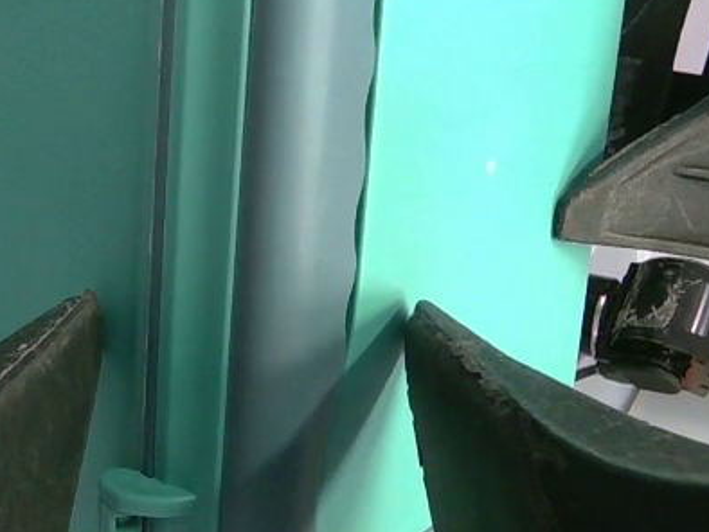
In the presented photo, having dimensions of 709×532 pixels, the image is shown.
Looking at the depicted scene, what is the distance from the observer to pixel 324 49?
111 millimetres

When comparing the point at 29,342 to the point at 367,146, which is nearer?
the point at 29,342

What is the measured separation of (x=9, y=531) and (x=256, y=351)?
4.6cm

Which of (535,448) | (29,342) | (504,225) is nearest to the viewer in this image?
(535,448)

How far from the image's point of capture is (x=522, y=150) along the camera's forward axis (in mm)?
181

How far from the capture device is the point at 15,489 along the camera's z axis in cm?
9.3

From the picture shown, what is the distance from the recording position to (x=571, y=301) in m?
0.228

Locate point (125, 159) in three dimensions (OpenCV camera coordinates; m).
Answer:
(-0.043, -0.020, 0.127)

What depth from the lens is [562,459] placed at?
2.95 inches

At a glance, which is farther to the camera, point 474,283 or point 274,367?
point 474,283

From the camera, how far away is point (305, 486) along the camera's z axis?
0.131 metres

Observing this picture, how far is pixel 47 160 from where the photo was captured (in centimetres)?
14.7

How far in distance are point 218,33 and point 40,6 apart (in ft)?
0.198

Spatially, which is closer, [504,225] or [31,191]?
[31,191]

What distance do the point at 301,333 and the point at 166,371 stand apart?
0.025 metres

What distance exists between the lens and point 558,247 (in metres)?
0.212

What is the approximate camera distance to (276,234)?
0.115 meters

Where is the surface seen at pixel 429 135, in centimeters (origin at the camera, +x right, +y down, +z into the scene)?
(1.5, -2.6, 14.3)

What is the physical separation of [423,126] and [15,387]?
8.9 centimetres

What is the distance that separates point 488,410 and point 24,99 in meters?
0.122

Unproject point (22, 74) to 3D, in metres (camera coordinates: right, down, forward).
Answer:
(-0.076, -0.044, 0.150)

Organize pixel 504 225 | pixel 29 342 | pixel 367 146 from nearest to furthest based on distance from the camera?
1. pixel 29 342
2. pixel 367 146
3. pixel 504 225
